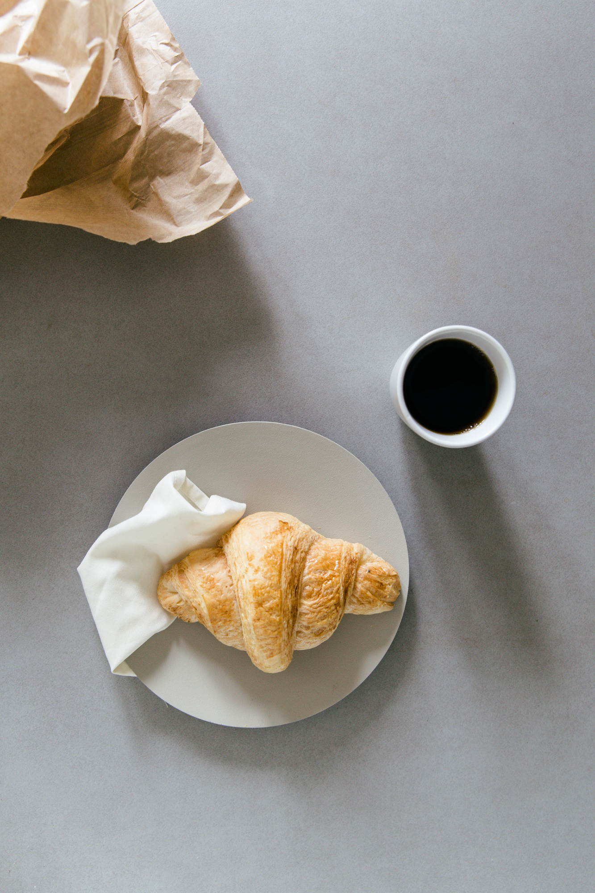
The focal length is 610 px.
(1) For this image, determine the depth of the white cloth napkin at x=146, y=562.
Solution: around 40.2 centimetres
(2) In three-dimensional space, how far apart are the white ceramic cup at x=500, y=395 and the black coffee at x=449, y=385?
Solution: around 3.3 centimetres
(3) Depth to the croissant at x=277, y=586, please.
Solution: around 36.5 centimetres
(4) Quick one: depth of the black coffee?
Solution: around 40.1 centimetres
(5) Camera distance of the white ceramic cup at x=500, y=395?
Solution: around 39.4 centimetres
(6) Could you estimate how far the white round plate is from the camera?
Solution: around 41.4 centimetres
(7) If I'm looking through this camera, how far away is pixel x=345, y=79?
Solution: around 43.0 centimetres
